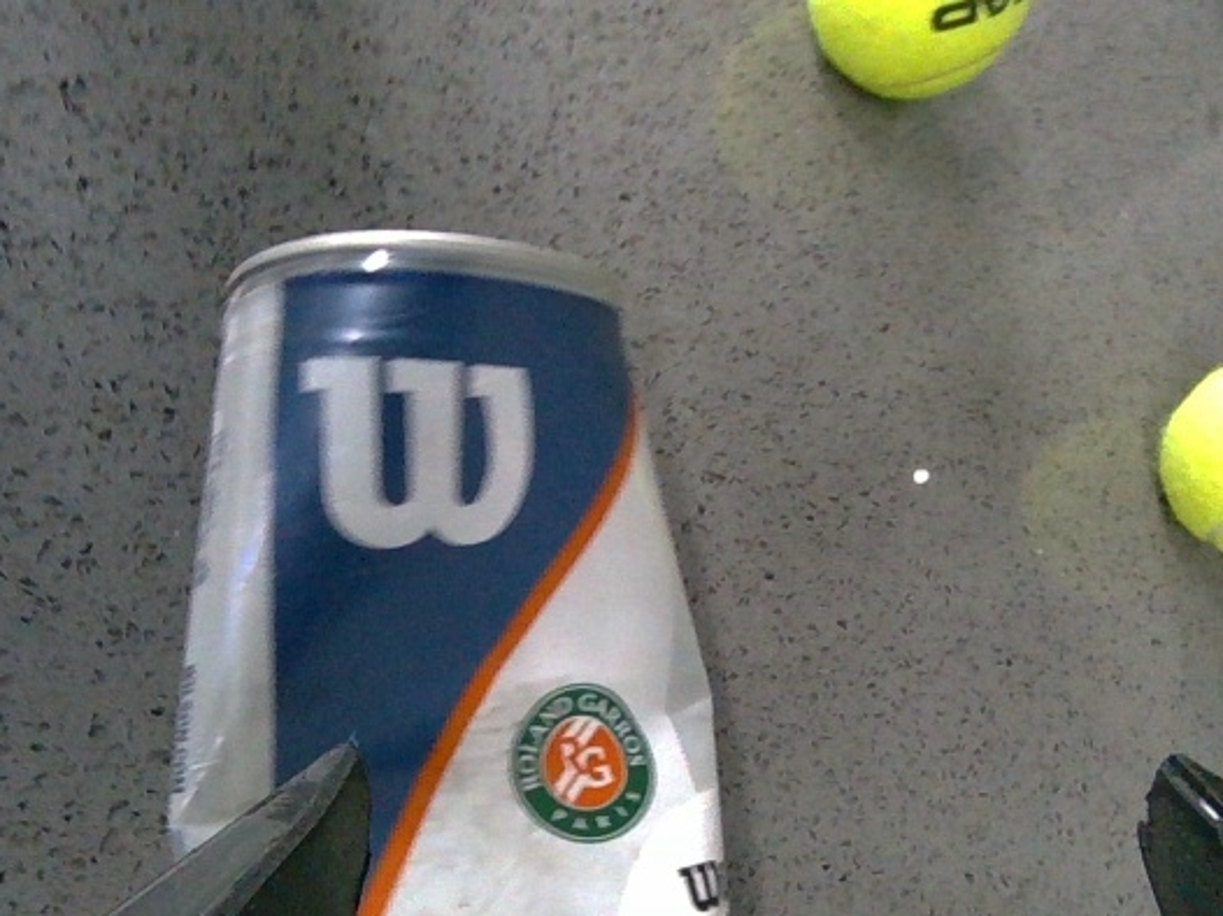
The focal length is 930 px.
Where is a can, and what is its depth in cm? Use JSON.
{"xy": [447, 698], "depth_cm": 15.6}
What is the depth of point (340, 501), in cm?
15.2
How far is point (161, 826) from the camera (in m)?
0.179
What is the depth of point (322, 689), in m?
0.149
